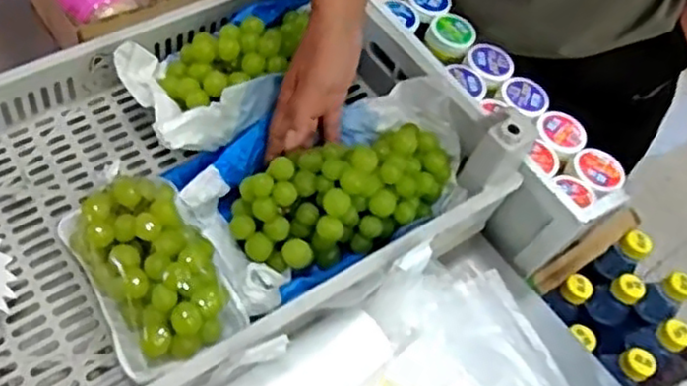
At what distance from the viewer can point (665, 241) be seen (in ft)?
6.672

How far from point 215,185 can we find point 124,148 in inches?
5.25

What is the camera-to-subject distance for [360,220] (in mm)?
692

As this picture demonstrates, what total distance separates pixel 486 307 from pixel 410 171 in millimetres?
165

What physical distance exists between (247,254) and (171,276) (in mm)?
103

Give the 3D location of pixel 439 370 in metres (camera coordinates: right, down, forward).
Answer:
(0.084, 0.160, 0.662)

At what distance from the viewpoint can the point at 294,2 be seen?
2.758 ft

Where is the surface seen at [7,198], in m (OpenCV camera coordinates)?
(-0.348, 0.007, 0.683)

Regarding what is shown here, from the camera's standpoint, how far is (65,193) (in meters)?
0.700

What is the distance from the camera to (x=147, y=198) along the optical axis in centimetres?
63.8

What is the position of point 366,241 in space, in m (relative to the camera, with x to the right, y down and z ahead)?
(0.021, 0.047, 0.700)

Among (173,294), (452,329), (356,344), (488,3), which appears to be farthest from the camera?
(488,3)

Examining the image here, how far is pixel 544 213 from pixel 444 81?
167 millimetres

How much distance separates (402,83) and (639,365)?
398 millimetres

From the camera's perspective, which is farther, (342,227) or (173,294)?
(342,227)

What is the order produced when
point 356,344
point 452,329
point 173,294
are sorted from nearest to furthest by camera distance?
point 173,294 < point 356,344 < point 452,329

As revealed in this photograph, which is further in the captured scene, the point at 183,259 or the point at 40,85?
the point at 40,85

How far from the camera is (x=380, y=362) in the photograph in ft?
2.143

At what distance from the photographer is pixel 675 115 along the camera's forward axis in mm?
2247

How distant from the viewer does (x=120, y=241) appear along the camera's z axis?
2.032 ft

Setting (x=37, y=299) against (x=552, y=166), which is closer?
(x=37, y=299)

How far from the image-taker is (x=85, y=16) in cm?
74.5

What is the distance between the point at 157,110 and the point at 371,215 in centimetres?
23.7
